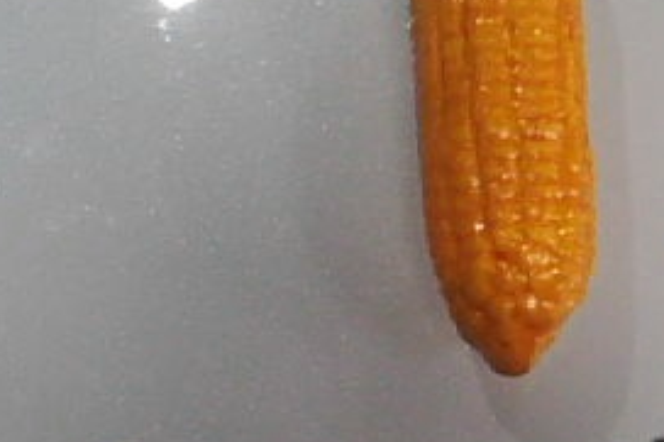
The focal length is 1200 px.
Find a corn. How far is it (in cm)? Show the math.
Position in the image: (499, 81)
Opposite edges: (416, 99), (586, 86)
Apparent size = √((586 - 416)² + (99 - 86)²) = 170 px
Real size ≈ 3.8 cm
Depth = focal length · real size / apparent size = 1200 · 3.8 / 170 = 26.8 cm
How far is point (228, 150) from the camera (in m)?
0.31
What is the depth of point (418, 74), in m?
0.28
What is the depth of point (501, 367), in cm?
26.3
